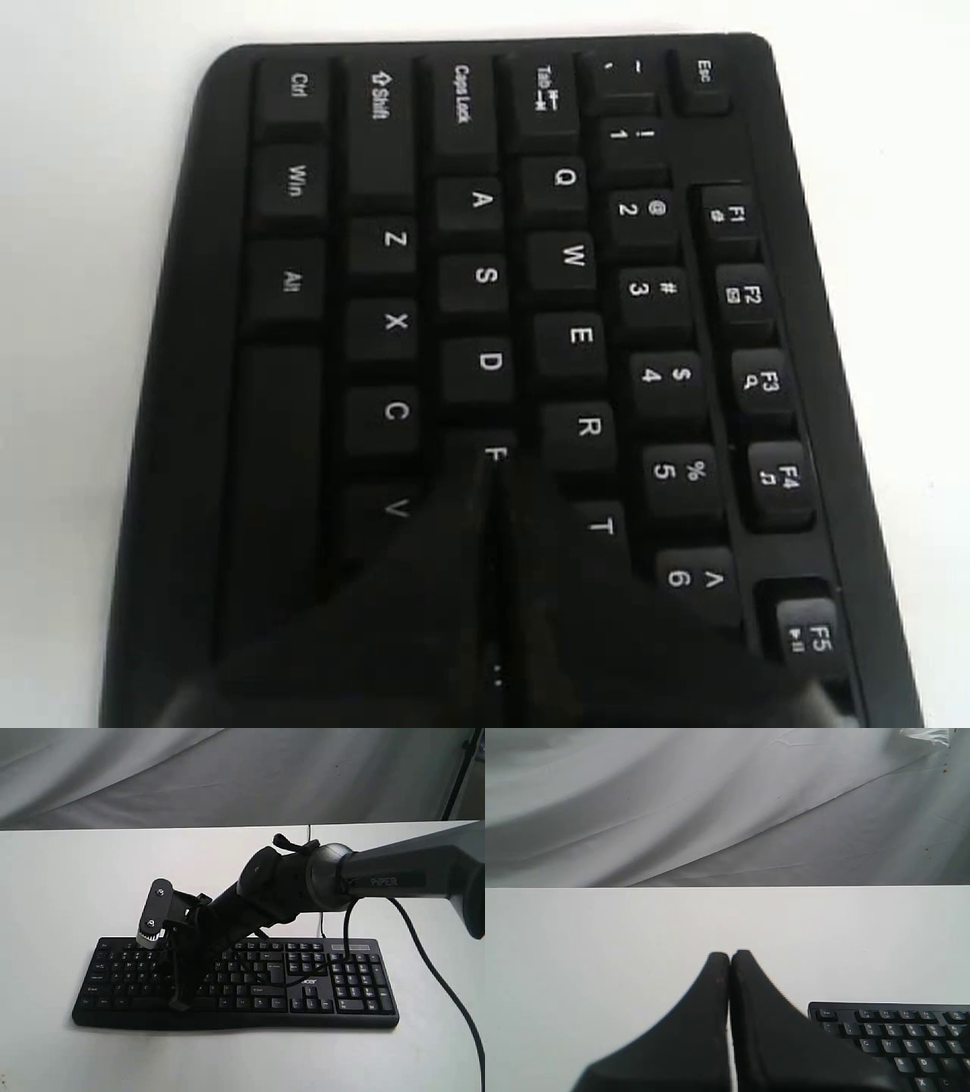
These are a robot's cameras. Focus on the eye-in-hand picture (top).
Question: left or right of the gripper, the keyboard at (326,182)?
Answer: Left.

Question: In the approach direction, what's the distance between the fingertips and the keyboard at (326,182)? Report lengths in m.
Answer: Around 0.064 metres.

